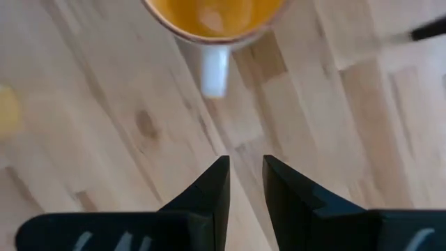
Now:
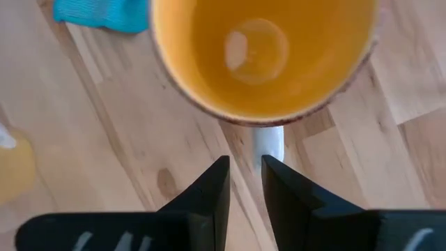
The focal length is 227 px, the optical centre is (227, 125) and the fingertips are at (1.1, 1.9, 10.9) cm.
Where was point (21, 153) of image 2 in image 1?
[6, 99]
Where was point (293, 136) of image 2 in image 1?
[252, 78]
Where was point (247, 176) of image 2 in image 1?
[214, 115]
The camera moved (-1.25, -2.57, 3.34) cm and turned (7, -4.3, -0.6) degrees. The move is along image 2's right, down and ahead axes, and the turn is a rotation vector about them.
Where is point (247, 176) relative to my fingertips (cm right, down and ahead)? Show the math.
Same point in image 1: (214, 115)
Lens distortion: small
With the camera's turn undone = (214, 115) rotated by (-7, 4.3, 0.6) degrees = (231, 143)
Parallax in y = 143 - 176 = -33 px
Pixels from centre = 143 - 125 = 18 px
Depth = (focal length * move down - pixels from centre * move ahead) / parallax = (227 * (-2.57) - 18 * 3.34) / (-33) = (-583.39 - 60.12) / (-33) = -643.51 / (-33) = 19.5 cm
Right of the camera = (x - centre x) * depth / focal length = (247 - 227) * 19.5 / 227 = 1.7 cm
Down from the camera = (y - centre y) * depth / focal length = (176 - 125) * 19.5 / 227 = 4.4 cm
Offset = (right, down, depth) - fingertips = (1.7, 4.4, 19.5) - (1.1, 1.9, 10.9) = (0.6, 2.5, 8.6) cm
Between the fingers? no
